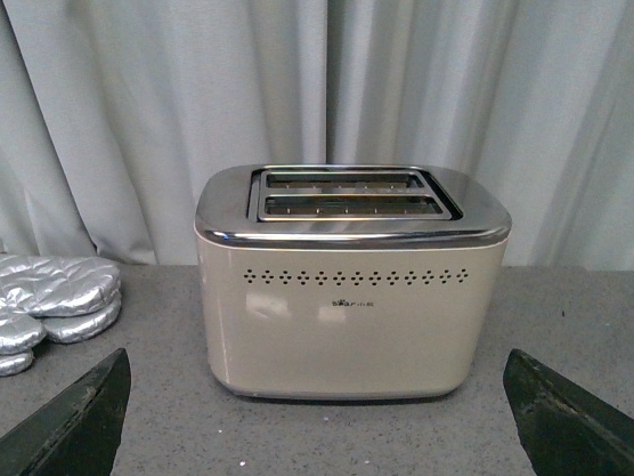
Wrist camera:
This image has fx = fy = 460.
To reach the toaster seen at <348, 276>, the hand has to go right.
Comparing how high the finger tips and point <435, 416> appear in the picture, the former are higher.
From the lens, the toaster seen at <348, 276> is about 33.4 cm away.
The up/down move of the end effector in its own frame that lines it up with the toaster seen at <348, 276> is 10.9 cm down.
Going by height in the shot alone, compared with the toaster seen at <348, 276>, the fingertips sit lower.
